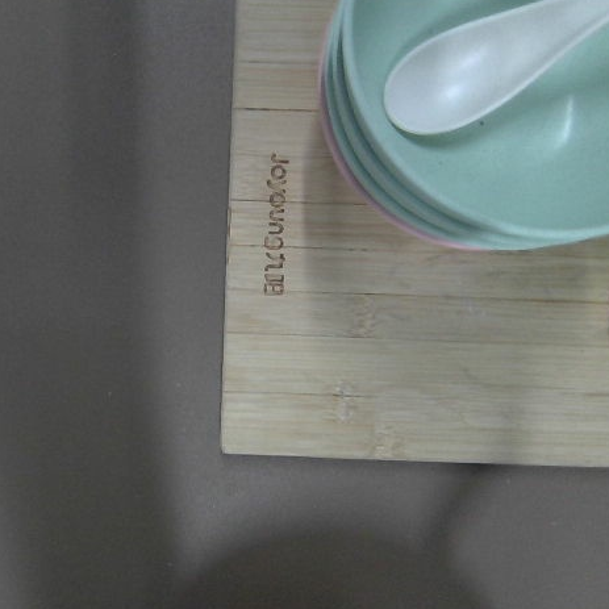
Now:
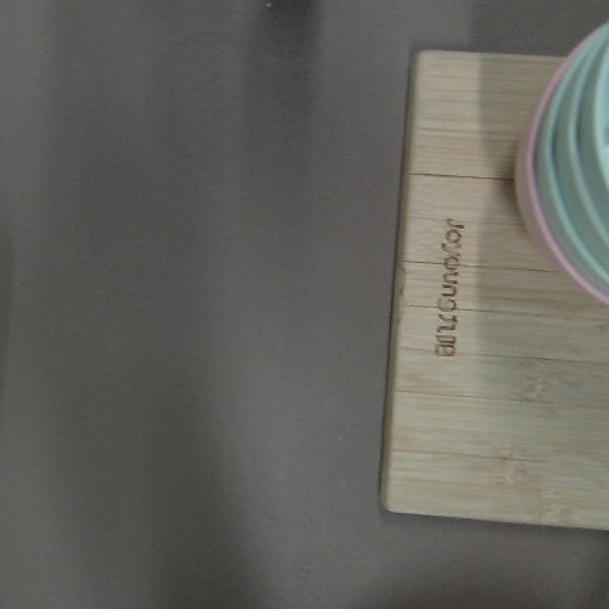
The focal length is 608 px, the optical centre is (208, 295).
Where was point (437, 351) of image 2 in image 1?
[265, 290]
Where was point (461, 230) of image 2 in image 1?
[285, 166]
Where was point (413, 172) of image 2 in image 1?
[235, 107]
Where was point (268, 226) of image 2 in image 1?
[94, 168]
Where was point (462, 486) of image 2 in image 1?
[296, 424]
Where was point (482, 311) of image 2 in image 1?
[309, 247]
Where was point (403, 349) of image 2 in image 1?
[231, 289]
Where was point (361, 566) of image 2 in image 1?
[202, 509]
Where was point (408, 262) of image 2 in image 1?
[234, 200]
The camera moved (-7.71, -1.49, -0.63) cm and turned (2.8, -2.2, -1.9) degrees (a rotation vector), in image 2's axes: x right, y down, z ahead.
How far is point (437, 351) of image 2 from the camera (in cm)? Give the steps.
Match in image 1: (265, 290)
Lens distortion: small
Corrected for the turn = (265, 290) rotated by (-2.8, 2.2, 1.9) degrees = (288, 322)
Disparity in x = 288 - 437 = -149 px
Pixels from centre = 288 - 208 = 80 px
Depth = (focal length × move right - pixels from centre × move ahead) / disparity = (608 × (-7.71) - 80 × (-0.63)) / (-149) = (-4687.68 - (-50.4)) / (-149) = -4637.28 / (-149) = 31.1 cm
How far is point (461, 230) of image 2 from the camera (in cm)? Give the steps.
Match in image 1: (285, 166)
Lens distortion: small
Corrected for the turn = (285, 166) rotated by (-2.8, 2.2, 1.9) degrees = (312, 199)
Disparity in x = 312 - 461 = -149 px
Pixels from centre = 312 - 208 = 104 px
Depth = (focal length × move right - pixels from centre × move ahead) / disparity = (608 × (-7.71) - 104 × (-0.63)) / (-149) = (-4687.68 - (-65.52)) / (-149) = -4622.16 / (-149) = 31.0 cm
